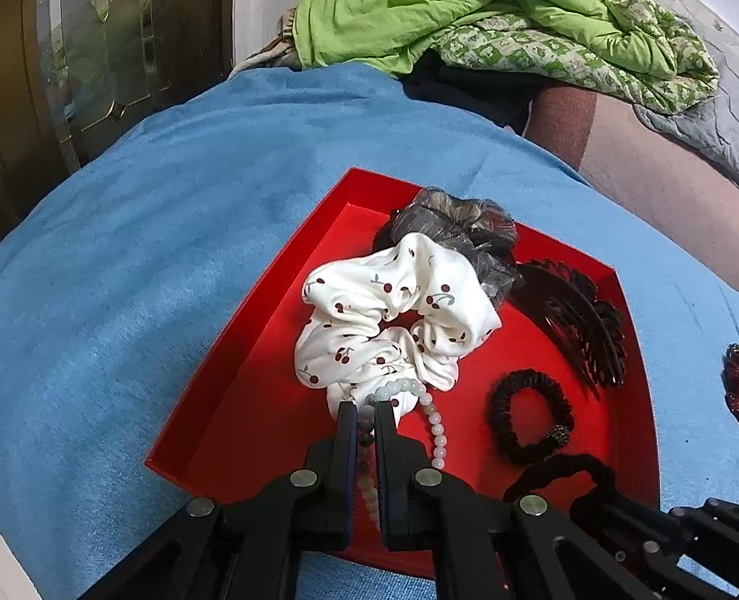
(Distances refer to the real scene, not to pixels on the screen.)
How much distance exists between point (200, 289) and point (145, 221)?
0.108 m

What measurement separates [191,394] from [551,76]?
65.4 cm

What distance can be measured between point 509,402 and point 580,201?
36.6 cm

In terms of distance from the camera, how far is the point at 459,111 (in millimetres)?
484

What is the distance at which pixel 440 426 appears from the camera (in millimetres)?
146

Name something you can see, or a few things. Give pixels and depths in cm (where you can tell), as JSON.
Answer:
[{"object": "glass door", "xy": [69, 69]}, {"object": "pink pillow", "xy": [658, 178]}, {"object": "pale bead bracelet", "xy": [435, 423]}, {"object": "red tray", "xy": [238, 352], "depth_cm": 15.0}, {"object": "black hair comb", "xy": [582, 320], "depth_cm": 18.2}, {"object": "grey scrunchie", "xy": [456, 232], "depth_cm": 17.7}]

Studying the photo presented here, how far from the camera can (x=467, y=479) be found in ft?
0.448

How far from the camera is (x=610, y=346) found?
0.167 m

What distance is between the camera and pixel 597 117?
0.411m

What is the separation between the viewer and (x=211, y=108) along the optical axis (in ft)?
1.272

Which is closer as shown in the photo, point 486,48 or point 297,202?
point 297,202

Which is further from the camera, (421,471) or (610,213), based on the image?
(610,213)

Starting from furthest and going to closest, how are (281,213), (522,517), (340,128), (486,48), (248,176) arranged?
(486,48)
(340,128)
(248,176)
(281,213)
(522,517)

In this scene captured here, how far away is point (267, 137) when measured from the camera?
0.336 m

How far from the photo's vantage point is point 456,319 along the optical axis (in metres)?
0.126

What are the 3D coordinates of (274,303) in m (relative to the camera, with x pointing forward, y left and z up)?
(0.180, 0.052, -0.002)

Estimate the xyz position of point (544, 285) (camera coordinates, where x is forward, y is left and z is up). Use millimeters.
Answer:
(197, -113, 11)

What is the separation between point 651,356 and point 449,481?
26.9 cm
